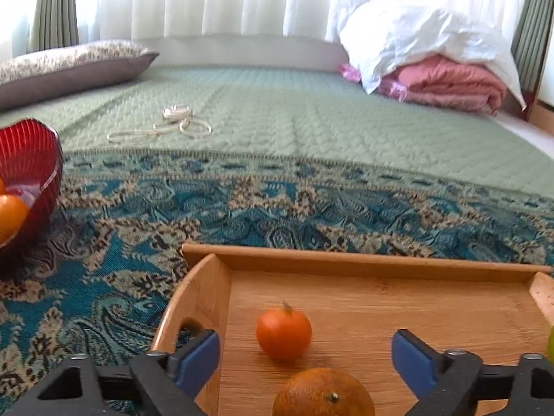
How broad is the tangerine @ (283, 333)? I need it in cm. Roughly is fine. Probably around 4 cm.
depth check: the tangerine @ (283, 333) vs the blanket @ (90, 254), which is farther The blanket is further away.
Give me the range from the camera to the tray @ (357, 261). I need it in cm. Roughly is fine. That's 29 cm.
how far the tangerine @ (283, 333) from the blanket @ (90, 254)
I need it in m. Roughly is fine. They're about 0.20 m apart.
